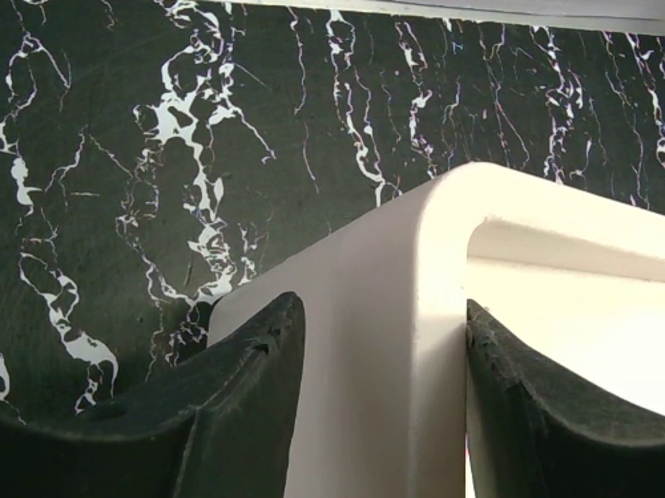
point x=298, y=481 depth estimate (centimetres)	16
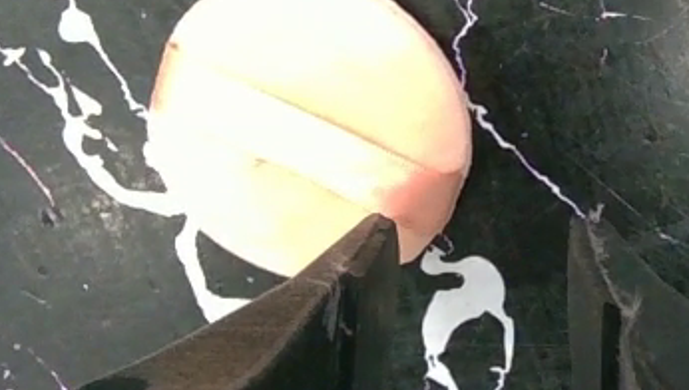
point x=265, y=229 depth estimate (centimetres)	17
